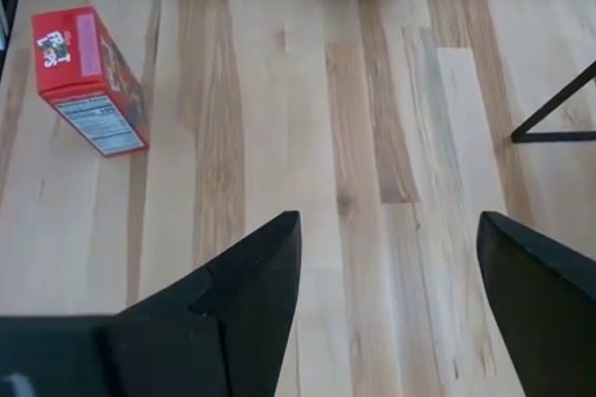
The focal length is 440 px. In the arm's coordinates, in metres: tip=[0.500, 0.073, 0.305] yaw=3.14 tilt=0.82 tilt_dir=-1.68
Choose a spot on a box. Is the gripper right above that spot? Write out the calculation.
Box: at (89, 87)
Spot straight below the gripper: (323, 329)
Gap right in the image ≈ -0.180 m
Gap up in the image ≈ 0.149 m
Image right, in the arm's axes = (cos(yaw), sin(yaw)) = (cos(3.14), sin(3.14)) = (-1.000, 0.002)
Image up, in the arm's axes = (-sin(yaw), cos(yaw)) = (-0.002, -1.000)
Move = gap right × image right + gap up × image up = -0.180 × (-1.000, 0.002) + 0.149 × (-0.002, -1.000) = (0.180, -0.149) m
Target = tip + move = (0.500, 0.073) + (0.180, -0.149) = (0.680, -0.076) m
Length of the move = √(0.180² + (-0.149)²) = 0.234 m
Lined up (within 0.02 m)? 0.234 ≥ 0.02, so no
